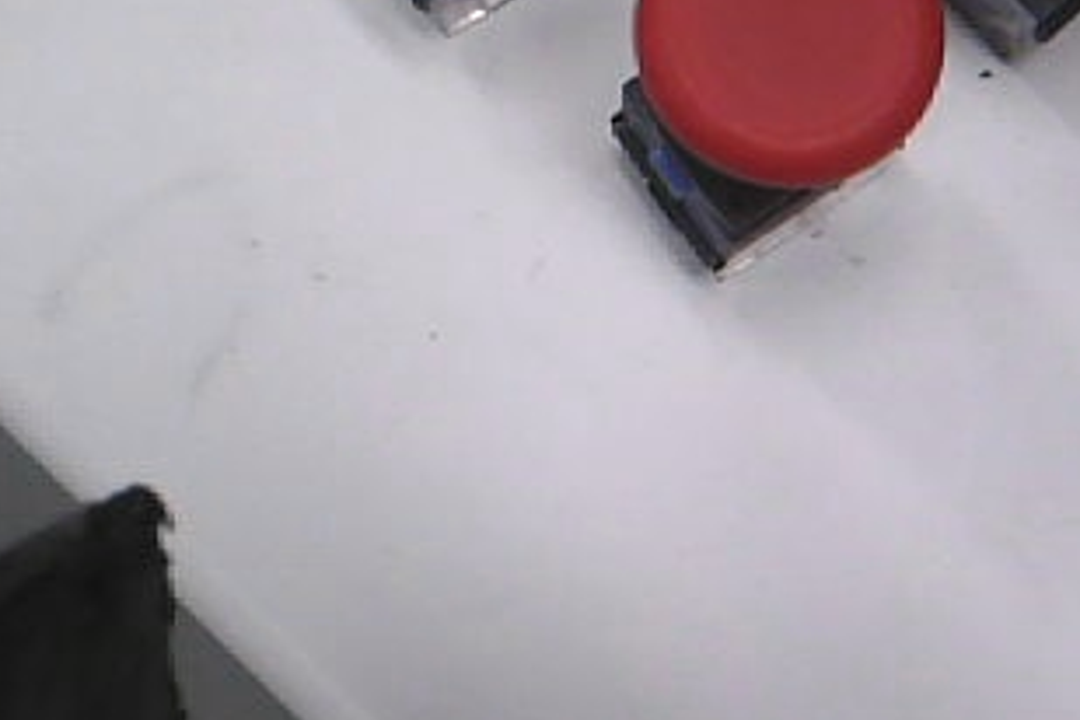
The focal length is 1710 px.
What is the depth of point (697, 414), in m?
0.270
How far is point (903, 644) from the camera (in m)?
0.266
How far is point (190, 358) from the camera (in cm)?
26.6
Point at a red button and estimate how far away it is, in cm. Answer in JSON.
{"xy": [788, 12], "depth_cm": 20.8}
